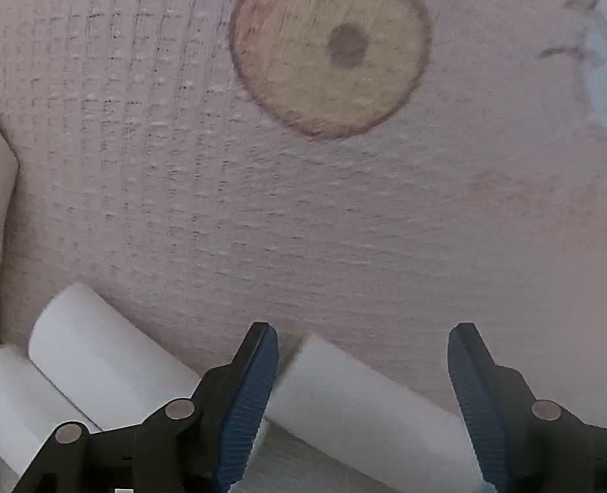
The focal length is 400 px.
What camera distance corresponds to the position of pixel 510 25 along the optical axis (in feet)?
0.394

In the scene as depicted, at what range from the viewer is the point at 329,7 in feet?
0.382

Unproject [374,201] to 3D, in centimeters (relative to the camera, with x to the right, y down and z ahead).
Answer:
(2.9, -1.8, 16.1)

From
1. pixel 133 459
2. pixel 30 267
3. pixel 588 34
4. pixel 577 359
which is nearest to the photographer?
pixel 133 459

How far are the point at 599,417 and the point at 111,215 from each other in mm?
303

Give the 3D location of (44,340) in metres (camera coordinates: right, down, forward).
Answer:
(-0.103, 0.036, 0.130)

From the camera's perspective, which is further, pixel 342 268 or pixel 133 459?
pixel 342 268

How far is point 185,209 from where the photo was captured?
0.510 feet

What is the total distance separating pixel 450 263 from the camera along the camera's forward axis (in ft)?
0.597

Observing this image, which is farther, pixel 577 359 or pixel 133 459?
pixel 577 359

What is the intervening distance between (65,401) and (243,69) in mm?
141

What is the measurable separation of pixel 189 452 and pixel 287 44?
12.2cm

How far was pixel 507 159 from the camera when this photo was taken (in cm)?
15.8

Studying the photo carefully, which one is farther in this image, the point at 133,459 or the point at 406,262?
the point at 406,262

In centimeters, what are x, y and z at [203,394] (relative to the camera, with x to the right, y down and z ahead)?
(-2.4, 3.4, 8.8)

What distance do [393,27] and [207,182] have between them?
0.291 feet

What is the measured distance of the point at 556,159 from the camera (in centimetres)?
16.1

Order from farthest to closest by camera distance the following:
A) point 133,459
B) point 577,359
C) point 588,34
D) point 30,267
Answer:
point 577,359 > point 30,267 > point 588,34 > point 133,459

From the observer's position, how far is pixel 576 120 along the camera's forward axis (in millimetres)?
149

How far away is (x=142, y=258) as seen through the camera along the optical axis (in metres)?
0.163

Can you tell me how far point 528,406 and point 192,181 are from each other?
133mm

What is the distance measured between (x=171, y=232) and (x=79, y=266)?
2.01 inches

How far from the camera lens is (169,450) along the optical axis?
6.9cm
